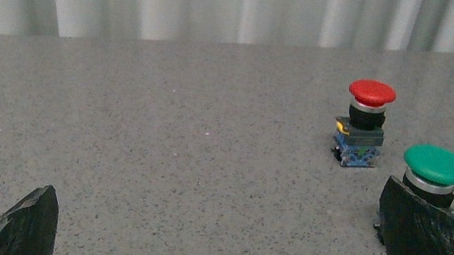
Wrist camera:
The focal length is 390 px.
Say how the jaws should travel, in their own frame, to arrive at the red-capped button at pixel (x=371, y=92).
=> Right: 16.0 centimetres, down: 8.3 centimetres, forward: 22.2 centimetres
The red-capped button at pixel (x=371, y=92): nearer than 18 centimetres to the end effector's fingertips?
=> No
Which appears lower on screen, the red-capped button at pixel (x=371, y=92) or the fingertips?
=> The fingertips
